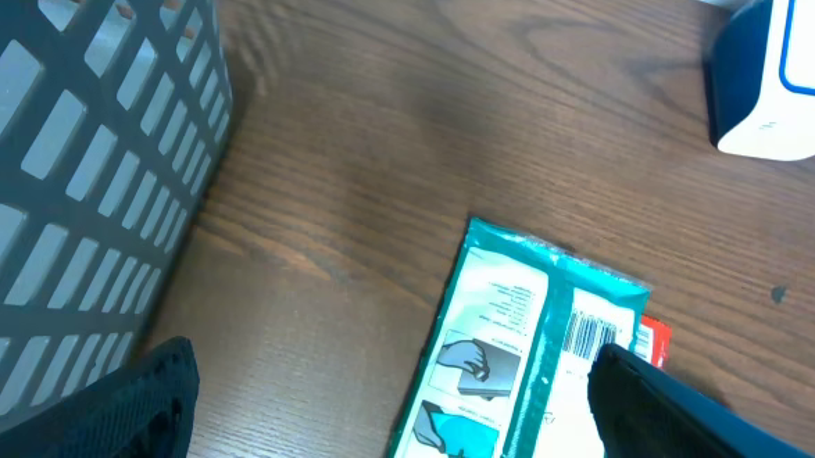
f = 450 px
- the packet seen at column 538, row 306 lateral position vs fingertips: Right 9 cm
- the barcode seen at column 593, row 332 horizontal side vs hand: Right
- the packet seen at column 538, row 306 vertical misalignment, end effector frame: Down 12 cm
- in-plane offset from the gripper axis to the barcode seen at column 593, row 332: Right 13 cm / down 14 cm
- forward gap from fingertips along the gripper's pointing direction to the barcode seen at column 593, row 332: 17 cm
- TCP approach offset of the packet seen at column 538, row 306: 18 cm
